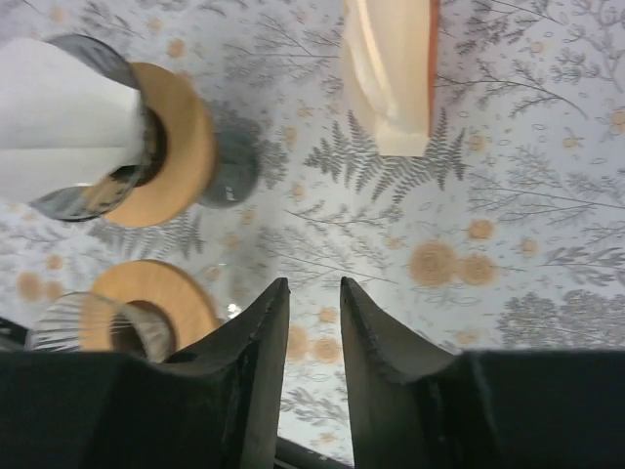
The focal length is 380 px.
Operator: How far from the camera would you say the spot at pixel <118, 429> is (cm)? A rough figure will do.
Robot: ~3 cm
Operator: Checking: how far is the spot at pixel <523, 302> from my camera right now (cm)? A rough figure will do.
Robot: ~36 cm
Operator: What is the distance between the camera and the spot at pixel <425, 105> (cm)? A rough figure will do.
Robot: ~30 cm
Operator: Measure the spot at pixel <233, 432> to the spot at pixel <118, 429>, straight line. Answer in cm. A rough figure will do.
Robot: ~3 cm
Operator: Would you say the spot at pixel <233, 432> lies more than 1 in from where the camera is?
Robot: yes
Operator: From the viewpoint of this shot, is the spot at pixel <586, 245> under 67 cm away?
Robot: yes
